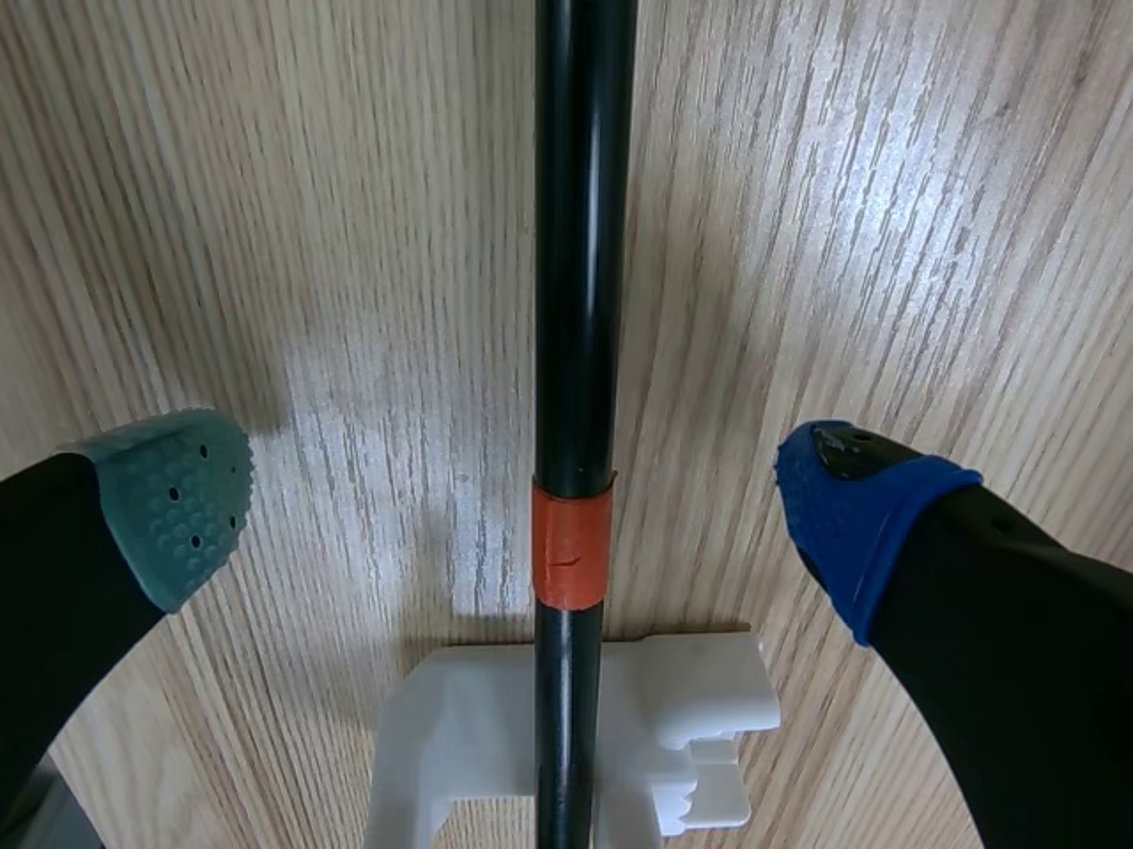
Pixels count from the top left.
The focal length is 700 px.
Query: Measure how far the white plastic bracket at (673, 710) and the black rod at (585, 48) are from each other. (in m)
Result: 0.122
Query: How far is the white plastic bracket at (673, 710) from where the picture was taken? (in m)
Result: 0.142
